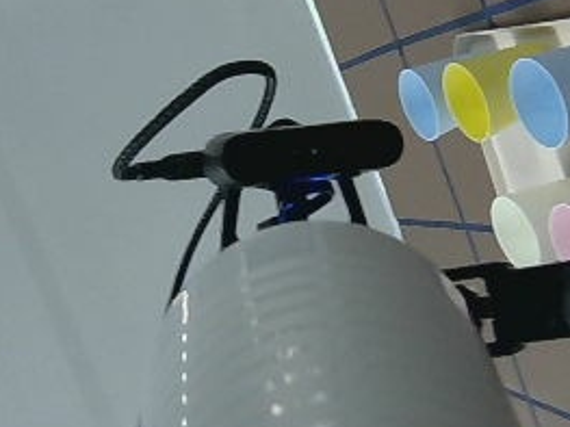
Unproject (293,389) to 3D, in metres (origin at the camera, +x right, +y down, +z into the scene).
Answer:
(0.001, 0.026, 0.147)

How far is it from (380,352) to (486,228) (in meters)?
1.064

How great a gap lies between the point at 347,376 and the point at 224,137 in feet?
1.058

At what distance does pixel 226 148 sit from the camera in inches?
17.71

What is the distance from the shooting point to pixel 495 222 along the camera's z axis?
0.976 m

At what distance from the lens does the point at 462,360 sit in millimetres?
163

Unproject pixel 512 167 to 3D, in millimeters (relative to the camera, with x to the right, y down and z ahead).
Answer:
(241, -48, 1068)

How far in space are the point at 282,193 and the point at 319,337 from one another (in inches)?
11.78

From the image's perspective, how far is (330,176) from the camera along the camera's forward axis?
46.0 cm

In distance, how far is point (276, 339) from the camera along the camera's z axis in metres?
0.160

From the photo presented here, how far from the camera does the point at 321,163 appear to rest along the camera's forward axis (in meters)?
0.457

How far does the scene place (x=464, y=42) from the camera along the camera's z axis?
1054mm

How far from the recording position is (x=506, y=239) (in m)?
0.970

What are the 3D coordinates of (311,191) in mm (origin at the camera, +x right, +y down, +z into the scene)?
(12, -10, 461)

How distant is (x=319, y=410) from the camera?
0.464ft
